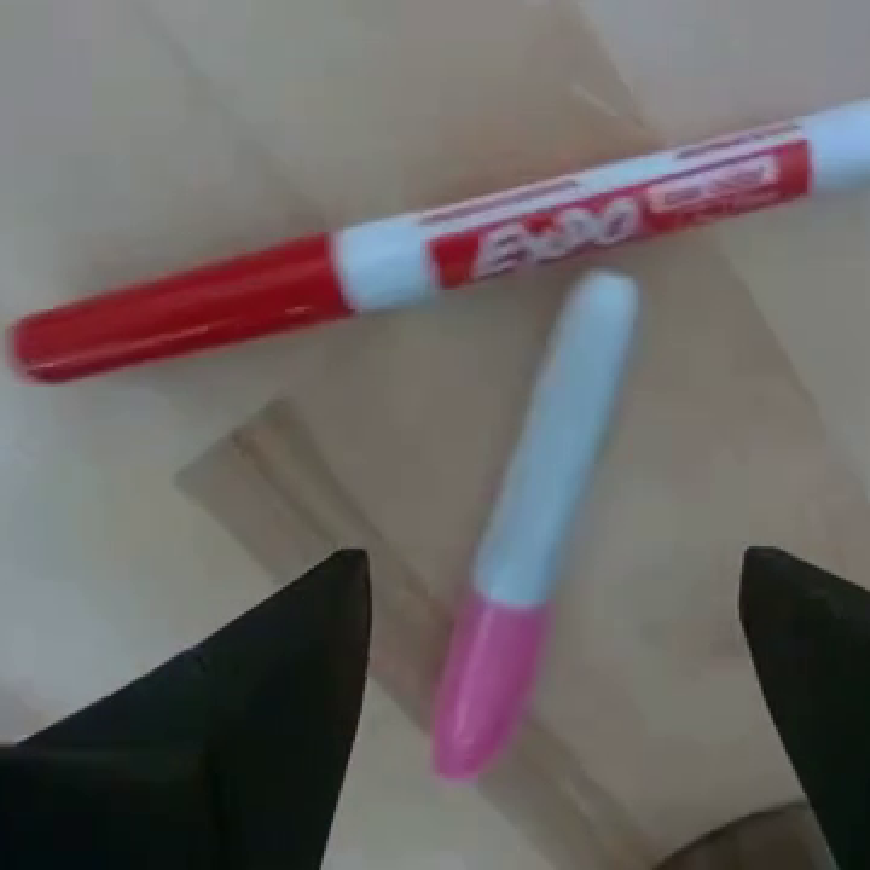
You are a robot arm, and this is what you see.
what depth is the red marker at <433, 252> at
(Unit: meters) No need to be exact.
0.10 meters

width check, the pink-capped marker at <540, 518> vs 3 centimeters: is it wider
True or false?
false

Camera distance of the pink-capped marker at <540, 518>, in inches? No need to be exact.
5 inches

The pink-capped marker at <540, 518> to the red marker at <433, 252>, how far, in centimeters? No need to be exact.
4 centimeters

